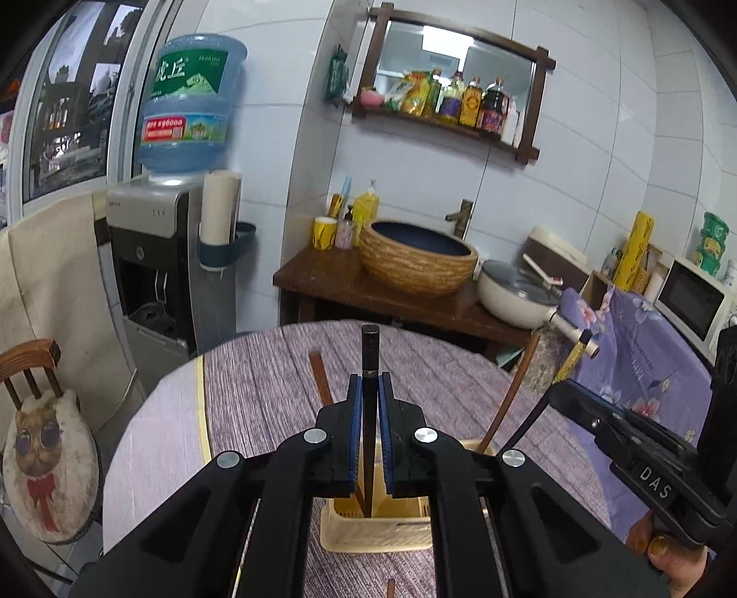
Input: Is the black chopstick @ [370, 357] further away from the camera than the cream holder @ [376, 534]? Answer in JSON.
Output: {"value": false}
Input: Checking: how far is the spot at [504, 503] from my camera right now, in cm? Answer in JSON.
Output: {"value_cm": 5.4}
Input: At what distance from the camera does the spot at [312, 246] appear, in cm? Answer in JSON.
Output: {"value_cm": 102.0}
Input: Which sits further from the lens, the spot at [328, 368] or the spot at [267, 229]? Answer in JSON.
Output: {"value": "spot at [267, 229]"}
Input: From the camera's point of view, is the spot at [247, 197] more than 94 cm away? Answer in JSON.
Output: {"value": false}
